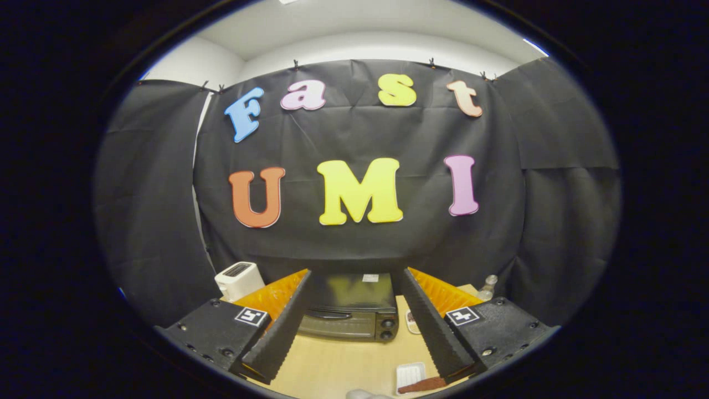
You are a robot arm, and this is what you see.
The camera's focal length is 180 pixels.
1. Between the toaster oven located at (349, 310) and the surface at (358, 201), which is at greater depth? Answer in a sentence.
The surface at (358, 201) is further.
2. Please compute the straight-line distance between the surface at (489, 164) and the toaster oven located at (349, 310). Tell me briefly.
Around 902 mm, point to point.
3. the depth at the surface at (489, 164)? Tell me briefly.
About 682 mm from the camera.
